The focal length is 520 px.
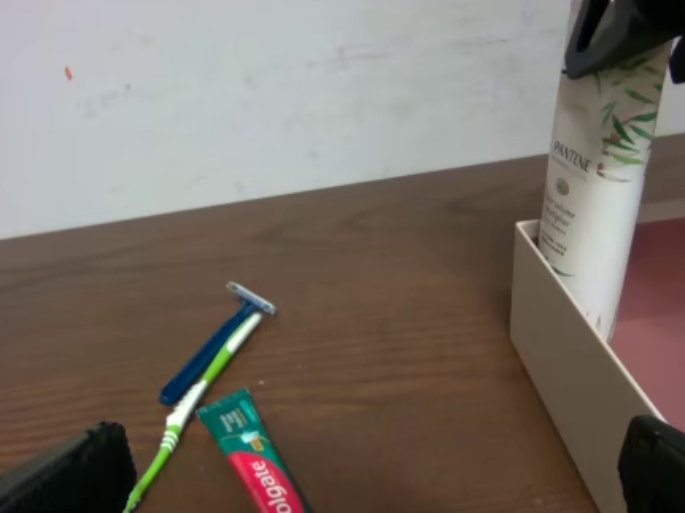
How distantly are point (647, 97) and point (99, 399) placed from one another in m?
0.373

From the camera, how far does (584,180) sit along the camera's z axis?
0.246 meters

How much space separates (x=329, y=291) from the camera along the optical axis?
43.8cm

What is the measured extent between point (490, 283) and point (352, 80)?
0.281m

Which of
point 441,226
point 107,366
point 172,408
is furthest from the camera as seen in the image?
point 441,226

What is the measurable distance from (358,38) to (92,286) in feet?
1.193

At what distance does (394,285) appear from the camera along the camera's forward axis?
0.435 m

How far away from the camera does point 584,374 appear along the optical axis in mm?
243

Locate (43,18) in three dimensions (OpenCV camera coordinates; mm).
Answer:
(-286, -228, 505)

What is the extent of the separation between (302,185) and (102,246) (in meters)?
0.231

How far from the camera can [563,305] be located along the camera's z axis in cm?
25.7

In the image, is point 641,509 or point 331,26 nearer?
point 641,509

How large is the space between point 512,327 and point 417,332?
0.225 ft

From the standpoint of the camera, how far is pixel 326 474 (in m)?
0.286

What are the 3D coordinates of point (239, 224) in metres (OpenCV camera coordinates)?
(-0.112, -0.035, 0.572)

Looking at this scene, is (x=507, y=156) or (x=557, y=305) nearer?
(x=557, y=305)

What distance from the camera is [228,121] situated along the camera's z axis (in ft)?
1.879

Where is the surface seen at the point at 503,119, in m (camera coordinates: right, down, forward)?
(0.190, -0.162, 0.604)

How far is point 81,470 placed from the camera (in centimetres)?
8.1

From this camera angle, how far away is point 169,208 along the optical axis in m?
0.619

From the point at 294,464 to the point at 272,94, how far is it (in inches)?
15.78

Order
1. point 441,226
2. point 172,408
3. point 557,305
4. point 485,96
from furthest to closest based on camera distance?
point 485,96 > point 441,226 > point 172,408 > point 557,305

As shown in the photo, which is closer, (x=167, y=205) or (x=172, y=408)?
(x=172, y=408)
